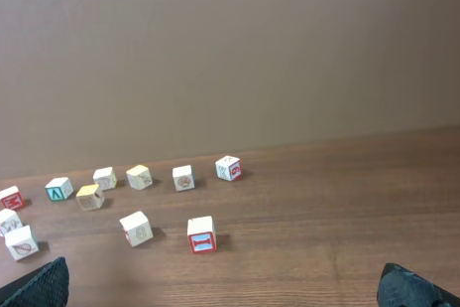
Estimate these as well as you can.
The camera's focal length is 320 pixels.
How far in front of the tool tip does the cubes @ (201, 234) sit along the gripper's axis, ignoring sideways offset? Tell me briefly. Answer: Around 0.233 m forward.
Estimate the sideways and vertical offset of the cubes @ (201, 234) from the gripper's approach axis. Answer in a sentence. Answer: It's 0.027 m to the left and 0.163 m down in the gripper's frame.
